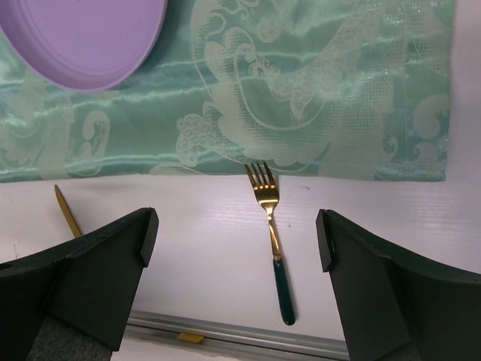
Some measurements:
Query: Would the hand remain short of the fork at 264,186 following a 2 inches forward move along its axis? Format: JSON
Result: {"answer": true}
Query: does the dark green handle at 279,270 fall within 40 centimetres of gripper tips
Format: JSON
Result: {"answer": true}
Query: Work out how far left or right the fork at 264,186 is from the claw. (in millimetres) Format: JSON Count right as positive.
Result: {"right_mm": 22}
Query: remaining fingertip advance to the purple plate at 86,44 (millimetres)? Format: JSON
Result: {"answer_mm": 207}
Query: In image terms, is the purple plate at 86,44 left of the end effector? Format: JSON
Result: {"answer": true}
